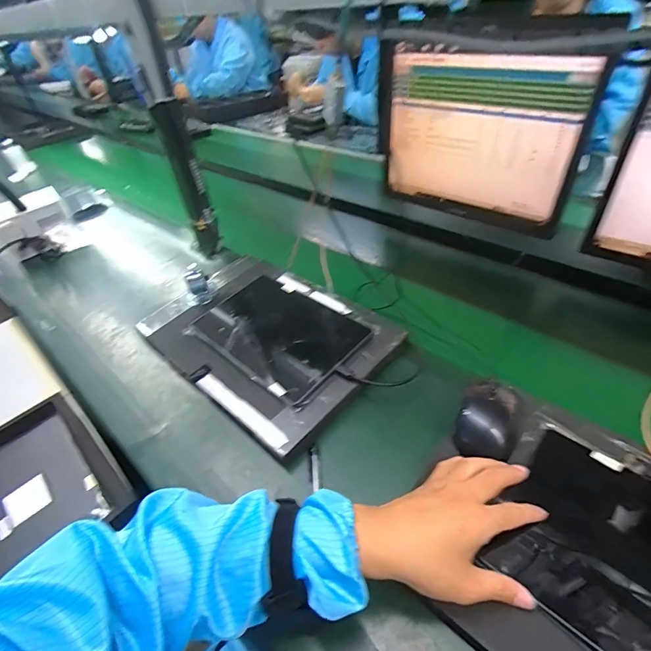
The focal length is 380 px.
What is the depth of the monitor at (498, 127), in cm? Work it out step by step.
Endpoints: (381, 62), (617, 61)
Actual size: about 41.9 cm
Size in pixels = sqrt((617 - 381)^2 + (62 - 61)^2) = 236 px
Depth = focal length * actual size / size in pixels = 380 * 41.9 / 236 = 67.5 cm
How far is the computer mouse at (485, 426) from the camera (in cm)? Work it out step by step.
Endpoints: (486, 382), (486, 458)
Actual size: about 8.8 cm
Size in pixels = 458 - 382 = 76 px
Depth = focal length * actual size / size in pixels = 380 * 8.8 / 76 = 44.0 cm
